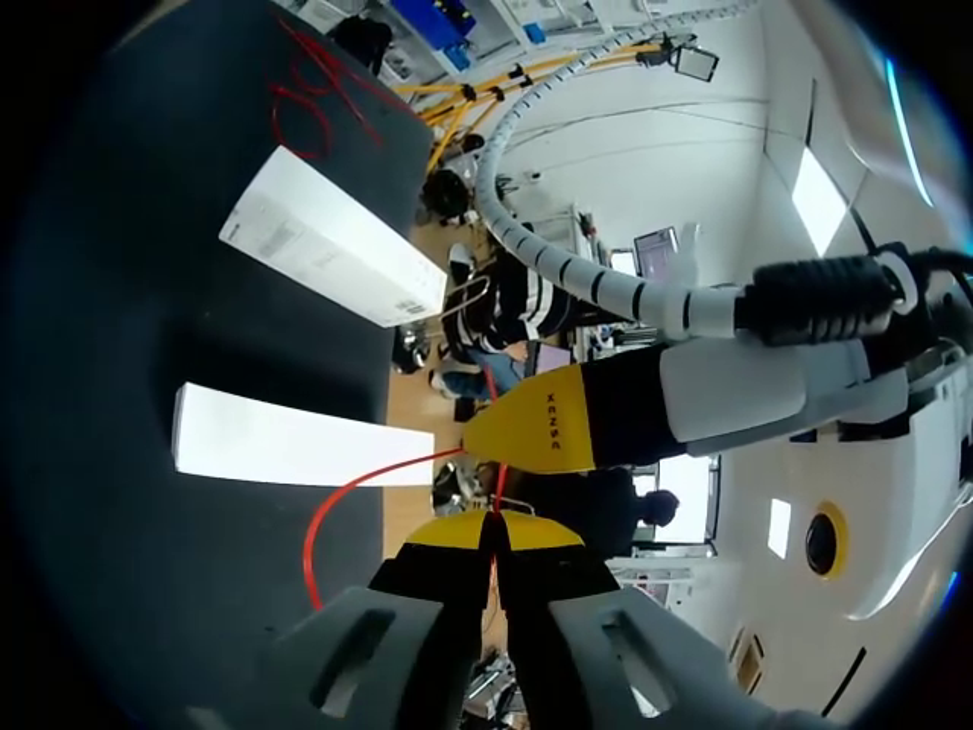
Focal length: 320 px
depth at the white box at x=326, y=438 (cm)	24
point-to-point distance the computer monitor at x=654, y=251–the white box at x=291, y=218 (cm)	248
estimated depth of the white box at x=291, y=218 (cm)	22
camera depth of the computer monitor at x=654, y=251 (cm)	211
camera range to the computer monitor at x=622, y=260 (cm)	226
